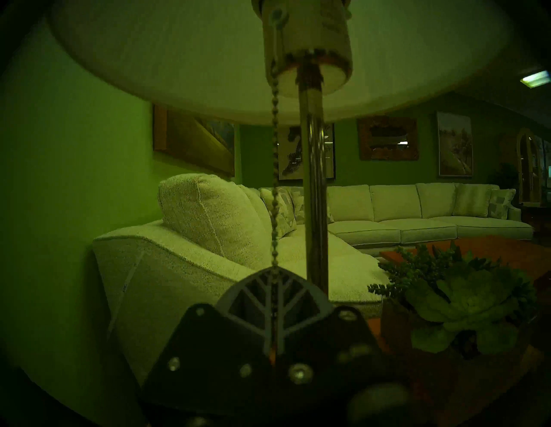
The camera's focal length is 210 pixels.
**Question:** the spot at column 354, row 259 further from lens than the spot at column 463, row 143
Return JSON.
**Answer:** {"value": false}

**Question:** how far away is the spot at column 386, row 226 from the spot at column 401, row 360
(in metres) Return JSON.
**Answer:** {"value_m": 2.15}

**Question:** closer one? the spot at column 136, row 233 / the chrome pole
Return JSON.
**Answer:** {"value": "chrome pole"}

